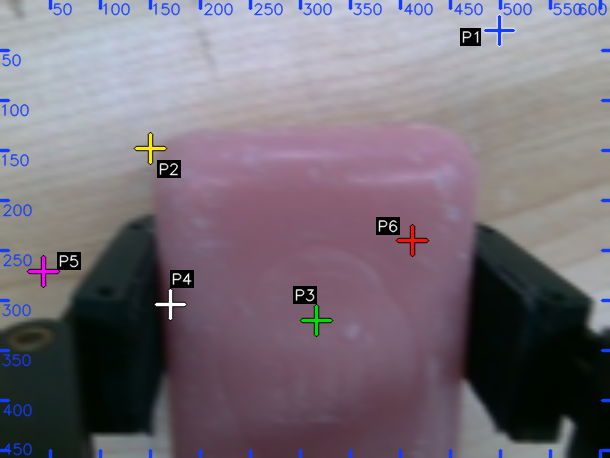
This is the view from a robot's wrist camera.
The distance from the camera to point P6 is 73 mm.
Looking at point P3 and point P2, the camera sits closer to point P3.
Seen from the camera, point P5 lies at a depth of 102 mm.
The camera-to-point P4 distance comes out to 74 mm.
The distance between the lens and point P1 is 102 mm.
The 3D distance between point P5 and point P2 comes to 37 mm.
